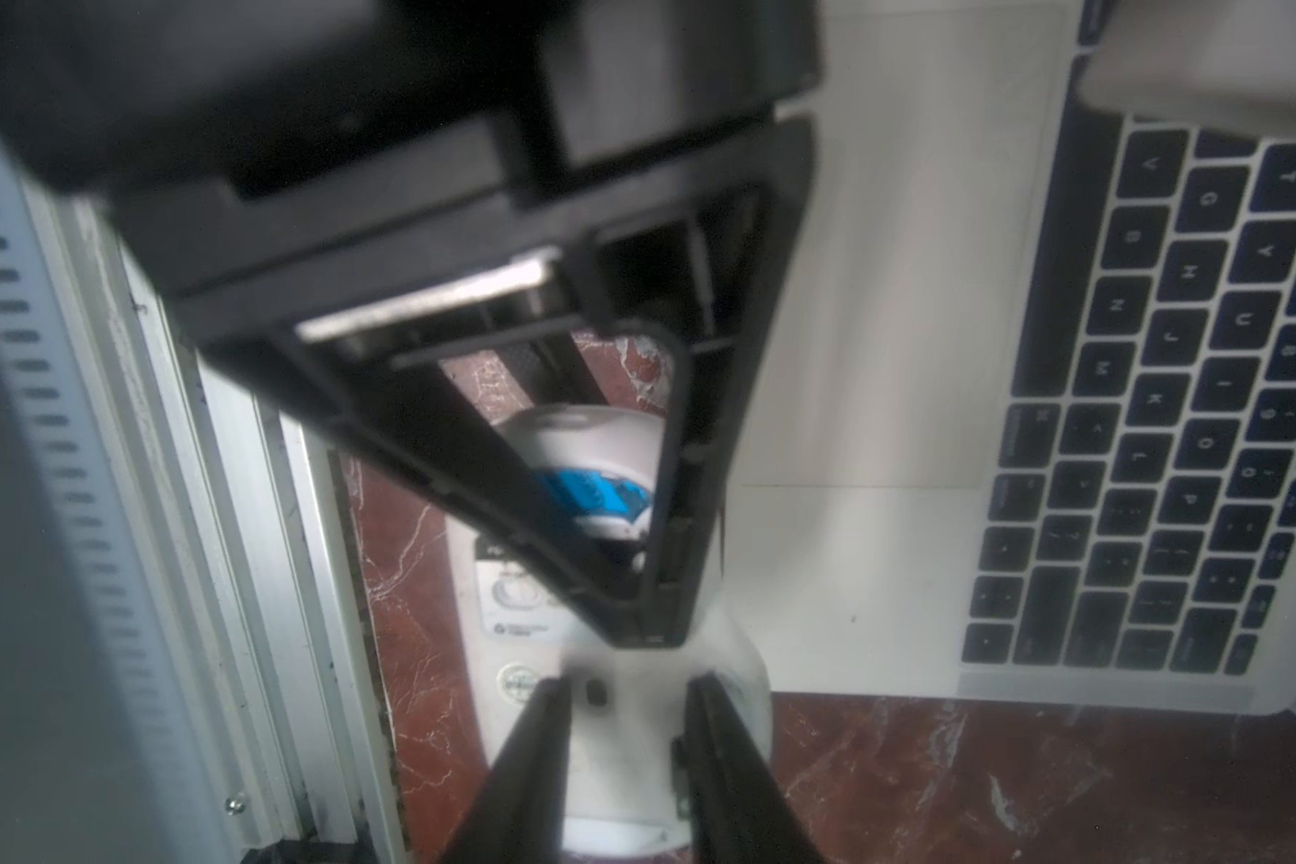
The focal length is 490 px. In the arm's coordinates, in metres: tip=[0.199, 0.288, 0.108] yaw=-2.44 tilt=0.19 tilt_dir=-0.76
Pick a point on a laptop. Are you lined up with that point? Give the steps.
Laptop: at (1028, 514)
Where the gripper would land: (628, 702)
Gap right in the picture ~ 0.141 m
Gap up in the picture ~ 0.000 m
Picture right, in the arm's axes = (cos(yaw), sin(yaw)) = (cos(-2.44), sin(-2.44)) = (-0.764, -0.645)
Picture up, in the arm's axes = (-sin(yaw), cos(yaw)) = (0.645, -0.764)
Move = gap right * picture right + gap up * picture up = 0.141 * (-0.764, -0.645) + 0.000 * (0.645, -0.764) = (-0.108, -0.091) m
Target = tip + move = (0.199, 0.288) + (-0.108, -0.091) = (0.091, 0.197) m
Distance to move = sqrt((-0.108)**2 + (-0.091)**2) = 0.141 m
Lined up (within 0.02 m)? 0.141 >= 0.02, so no
